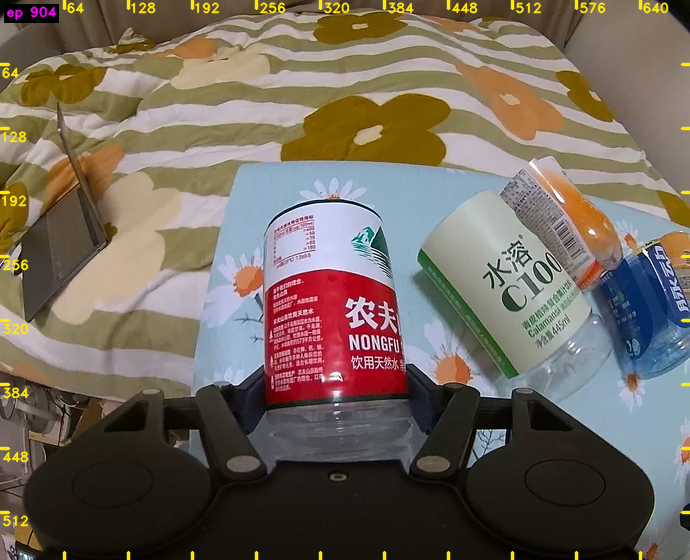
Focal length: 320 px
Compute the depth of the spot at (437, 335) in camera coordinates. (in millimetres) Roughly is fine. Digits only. 176
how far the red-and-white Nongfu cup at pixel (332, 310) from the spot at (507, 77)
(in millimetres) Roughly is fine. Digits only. 855
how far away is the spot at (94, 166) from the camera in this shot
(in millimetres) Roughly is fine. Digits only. 494
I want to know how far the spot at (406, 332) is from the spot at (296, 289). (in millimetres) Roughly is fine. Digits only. 80
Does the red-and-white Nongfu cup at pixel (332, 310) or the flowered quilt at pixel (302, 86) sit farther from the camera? flowered quilt
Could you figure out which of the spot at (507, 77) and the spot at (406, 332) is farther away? spot at (507, 77)
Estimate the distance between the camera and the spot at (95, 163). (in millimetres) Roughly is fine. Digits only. 498
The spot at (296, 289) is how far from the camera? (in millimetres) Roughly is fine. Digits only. 122
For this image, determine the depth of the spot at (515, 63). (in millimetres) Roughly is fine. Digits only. 636
